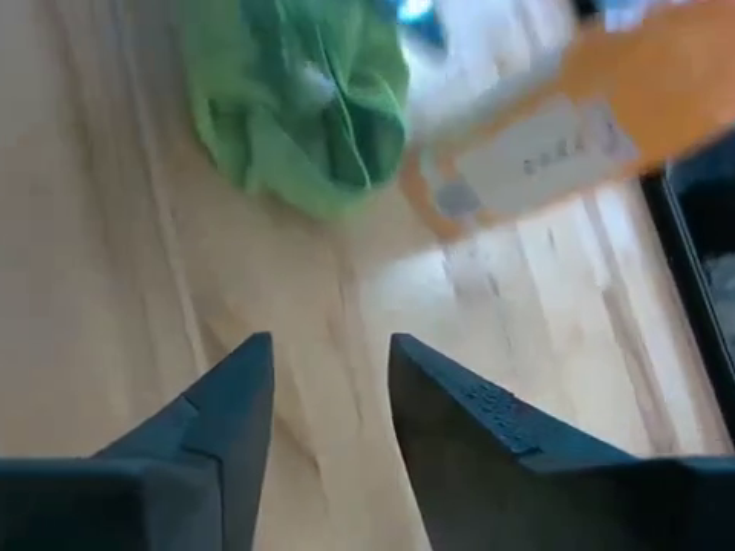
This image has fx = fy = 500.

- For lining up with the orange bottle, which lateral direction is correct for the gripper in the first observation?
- Right
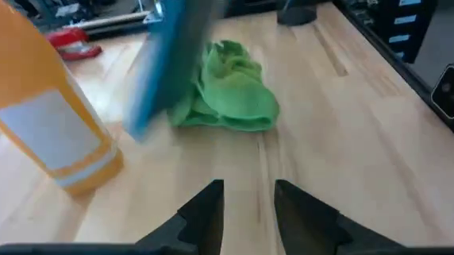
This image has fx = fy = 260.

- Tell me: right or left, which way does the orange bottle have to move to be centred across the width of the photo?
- Right
